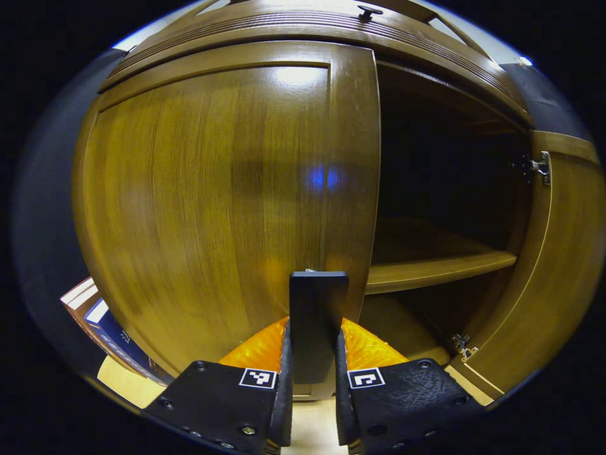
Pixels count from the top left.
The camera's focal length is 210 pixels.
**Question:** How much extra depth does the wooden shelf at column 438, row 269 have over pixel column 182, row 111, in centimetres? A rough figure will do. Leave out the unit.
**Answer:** 6

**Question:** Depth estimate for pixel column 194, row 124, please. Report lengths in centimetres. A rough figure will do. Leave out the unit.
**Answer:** 9

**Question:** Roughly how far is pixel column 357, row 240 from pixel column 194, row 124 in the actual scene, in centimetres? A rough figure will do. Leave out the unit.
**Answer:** 13

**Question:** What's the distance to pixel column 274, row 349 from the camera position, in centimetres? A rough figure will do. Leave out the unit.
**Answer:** 9

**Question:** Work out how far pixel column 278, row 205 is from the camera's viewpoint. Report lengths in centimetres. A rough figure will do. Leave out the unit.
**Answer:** 11

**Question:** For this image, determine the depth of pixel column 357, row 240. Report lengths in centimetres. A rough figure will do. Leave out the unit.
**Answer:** 12

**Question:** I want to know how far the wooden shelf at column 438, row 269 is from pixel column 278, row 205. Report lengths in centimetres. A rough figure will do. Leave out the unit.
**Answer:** 15

